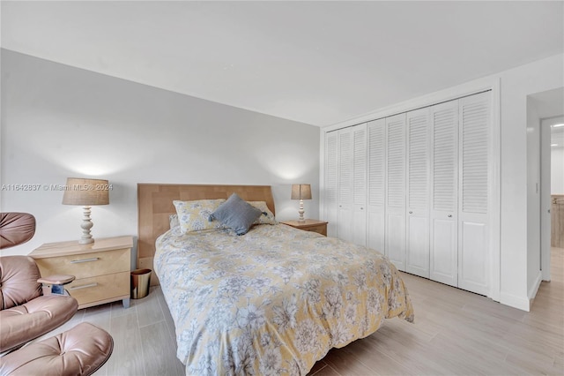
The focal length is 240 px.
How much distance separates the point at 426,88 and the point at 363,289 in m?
2.69

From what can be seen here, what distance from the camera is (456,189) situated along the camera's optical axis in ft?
9.55

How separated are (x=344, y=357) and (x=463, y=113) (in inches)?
118

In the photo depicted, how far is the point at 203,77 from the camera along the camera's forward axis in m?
2.78

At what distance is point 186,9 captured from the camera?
1.73 metres

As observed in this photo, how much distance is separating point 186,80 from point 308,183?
2765mm

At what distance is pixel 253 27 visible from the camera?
1.92m

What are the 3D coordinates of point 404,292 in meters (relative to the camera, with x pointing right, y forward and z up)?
(1.05, 2.01, -0.89)

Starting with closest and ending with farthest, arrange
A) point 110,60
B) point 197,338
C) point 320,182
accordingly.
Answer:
point 197,338, point 110,60, point 320,182

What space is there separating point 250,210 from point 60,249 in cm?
188

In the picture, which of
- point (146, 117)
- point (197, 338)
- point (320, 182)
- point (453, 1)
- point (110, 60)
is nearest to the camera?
point (197, 338)

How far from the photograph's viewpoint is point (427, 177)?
3186 millimetres

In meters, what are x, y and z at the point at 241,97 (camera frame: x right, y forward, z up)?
(-0.57, 3.35, 1.28)

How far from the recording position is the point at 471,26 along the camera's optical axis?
6.17 feet

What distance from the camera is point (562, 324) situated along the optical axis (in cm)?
214

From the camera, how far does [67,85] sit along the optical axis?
8.40 feet

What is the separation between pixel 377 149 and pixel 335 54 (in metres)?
1.96

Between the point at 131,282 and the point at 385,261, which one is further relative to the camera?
the point at 131,282

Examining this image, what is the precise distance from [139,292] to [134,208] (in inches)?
38.6

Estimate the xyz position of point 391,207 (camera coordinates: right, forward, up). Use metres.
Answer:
(1.68, 3.62, -0.30)

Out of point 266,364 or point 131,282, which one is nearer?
point 266,364

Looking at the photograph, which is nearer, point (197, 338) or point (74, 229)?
point (197, 338)

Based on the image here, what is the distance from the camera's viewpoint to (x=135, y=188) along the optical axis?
293cm
